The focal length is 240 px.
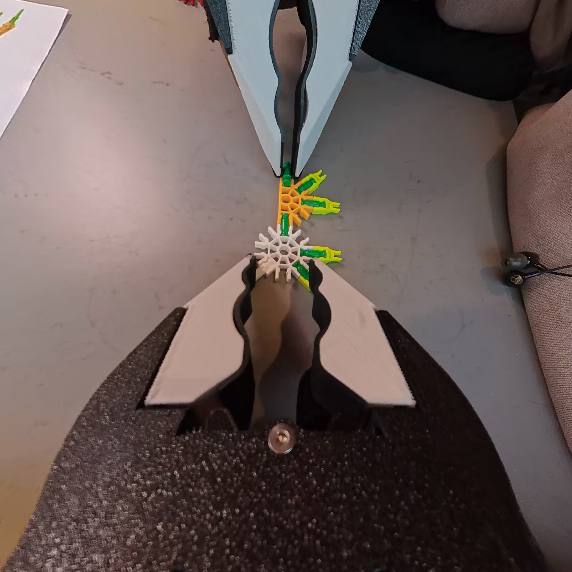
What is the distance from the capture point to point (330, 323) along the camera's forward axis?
0.295 ft

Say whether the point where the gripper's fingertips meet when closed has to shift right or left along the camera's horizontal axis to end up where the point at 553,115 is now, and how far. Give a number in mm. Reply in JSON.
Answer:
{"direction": "right", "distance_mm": 191}

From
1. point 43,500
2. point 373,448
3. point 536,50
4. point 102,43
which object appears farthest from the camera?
point 536,50

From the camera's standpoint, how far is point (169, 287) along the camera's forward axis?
143 mm

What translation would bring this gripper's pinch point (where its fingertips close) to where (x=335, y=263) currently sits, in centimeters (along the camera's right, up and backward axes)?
(3.4, 0.1, -1.0)

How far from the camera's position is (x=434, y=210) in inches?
7.32

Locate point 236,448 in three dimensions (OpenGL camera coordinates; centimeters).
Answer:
(-1.0, -3.4, -5.0)

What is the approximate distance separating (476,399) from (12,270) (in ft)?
0.926

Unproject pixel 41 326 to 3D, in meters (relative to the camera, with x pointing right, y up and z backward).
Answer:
(-0.130, -0.022, -0.128)

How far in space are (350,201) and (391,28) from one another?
0.563ft

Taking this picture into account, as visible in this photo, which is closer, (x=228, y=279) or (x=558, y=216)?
(x=228, y=279)

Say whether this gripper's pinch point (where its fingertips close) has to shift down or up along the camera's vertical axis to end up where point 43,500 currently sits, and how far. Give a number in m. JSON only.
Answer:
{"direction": "down", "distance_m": 0.112}

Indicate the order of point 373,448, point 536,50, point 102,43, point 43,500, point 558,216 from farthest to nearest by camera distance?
point 536,50
point 102,43
point 558,216
point 43,500
point 373,448

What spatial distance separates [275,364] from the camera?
139 mm

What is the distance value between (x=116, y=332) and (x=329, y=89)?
0.585 ft

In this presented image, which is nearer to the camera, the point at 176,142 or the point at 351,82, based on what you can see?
the point at 176,142

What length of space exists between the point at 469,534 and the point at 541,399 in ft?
0.591

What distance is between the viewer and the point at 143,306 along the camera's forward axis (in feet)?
0.453

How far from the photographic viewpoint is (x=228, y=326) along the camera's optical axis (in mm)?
86

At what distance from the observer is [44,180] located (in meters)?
0.150

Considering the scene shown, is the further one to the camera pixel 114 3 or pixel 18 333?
pixel 114 3

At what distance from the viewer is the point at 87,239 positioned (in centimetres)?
14.4

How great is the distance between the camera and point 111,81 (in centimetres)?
17.7

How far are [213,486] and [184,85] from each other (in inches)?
9.74

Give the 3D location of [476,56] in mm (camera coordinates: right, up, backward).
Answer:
(169, 204, -214)

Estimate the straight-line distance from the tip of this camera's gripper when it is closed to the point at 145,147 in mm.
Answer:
128

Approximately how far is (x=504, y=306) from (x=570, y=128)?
12.4cm
